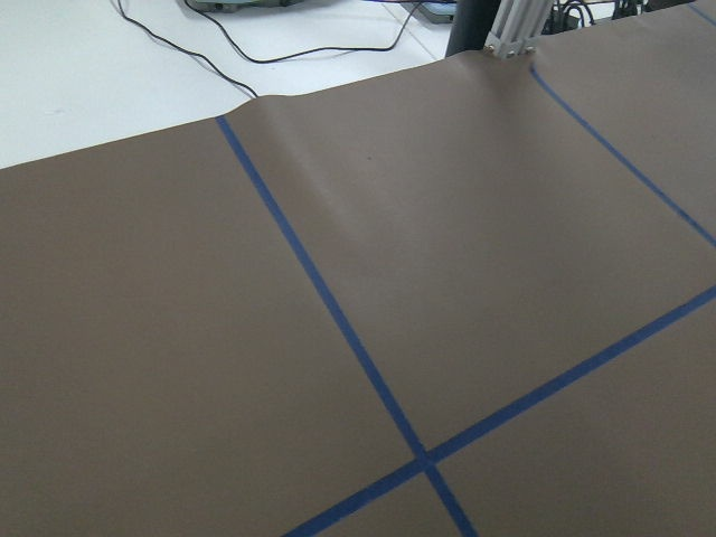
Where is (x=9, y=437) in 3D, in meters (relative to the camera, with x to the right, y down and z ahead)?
(-0.218, 0.104, 0.323)

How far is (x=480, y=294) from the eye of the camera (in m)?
0.366

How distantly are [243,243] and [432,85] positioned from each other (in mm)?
238

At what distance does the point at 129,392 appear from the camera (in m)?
0.336

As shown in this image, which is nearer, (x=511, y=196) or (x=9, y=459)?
(x=9, y=459)

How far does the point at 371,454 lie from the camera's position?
1.013 feet

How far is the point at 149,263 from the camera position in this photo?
1.281ft

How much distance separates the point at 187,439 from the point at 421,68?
1.268 feet

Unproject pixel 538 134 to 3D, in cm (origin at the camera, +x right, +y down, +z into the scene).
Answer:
(15.7, -11.9, 45.3)

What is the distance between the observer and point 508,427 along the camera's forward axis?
31.5 centimetres

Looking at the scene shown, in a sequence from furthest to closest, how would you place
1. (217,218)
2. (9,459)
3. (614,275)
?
1. (217,218)
2. (614,275)
3. (9,459)

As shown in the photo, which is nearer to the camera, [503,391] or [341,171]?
[503,391]

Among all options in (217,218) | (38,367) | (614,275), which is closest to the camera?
(38,367)

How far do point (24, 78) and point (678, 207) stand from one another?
0.775 meters

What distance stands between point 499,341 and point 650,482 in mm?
115

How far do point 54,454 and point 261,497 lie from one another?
132 millimetres

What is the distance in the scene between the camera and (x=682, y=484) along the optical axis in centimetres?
29.4

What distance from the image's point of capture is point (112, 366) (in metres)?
0.347

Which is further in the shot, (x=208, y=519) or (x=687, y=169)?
(x=687, y=169)

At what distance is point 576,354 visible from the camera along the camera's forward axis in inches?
13.39

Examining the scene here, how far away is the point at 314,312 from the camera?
0.361 meters

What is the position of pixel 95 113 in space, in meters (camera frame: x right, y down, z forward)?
(-0.323, -0.194, 0.638)

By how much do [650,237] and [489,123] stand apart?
164 millimetres
